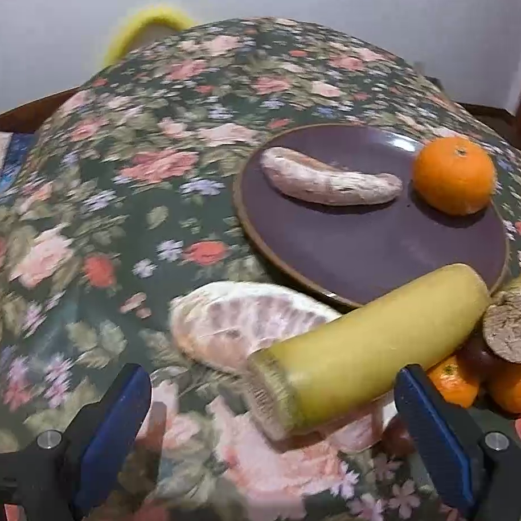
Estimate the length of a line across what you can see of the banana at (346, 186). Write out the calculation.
True size ≈ 9.6 cm
Opposite edges: (260, 165), (394, 198)
Apparent size = √((394 − 260)² + (198 − 165)²) = 138 px
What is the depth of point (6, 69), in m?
0.90
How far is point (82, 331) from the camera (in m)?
0.15
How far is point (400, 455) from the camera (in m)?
0.13
